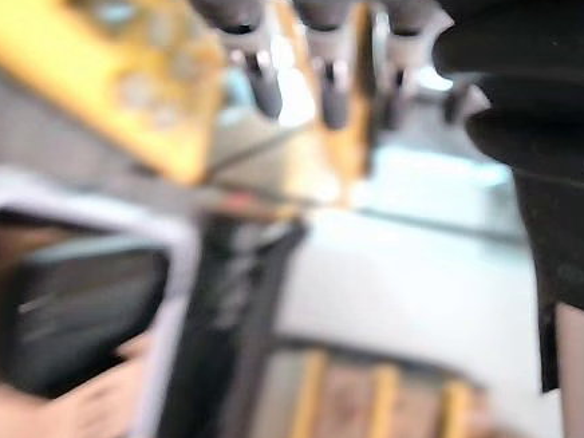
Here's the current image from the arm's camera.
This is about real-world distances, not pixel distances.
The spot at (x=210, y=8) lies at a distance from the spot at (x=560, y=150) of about 0.093 metres.
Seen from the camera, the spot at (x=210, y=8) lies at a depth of 0.111 metres.
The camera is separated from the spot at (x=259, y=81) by 0.156 metres.
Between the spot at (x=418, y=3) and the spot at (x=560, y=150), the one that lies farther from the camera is the spot at (x=418, y=3).
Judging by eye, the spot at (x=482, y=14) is 0.060 metres from the camera.
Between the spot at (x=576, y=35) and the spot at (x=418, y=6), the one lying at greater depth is the spot at (x=418, y=6).
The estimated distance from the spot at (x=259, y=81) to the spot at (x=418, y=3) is 0.077 metres.
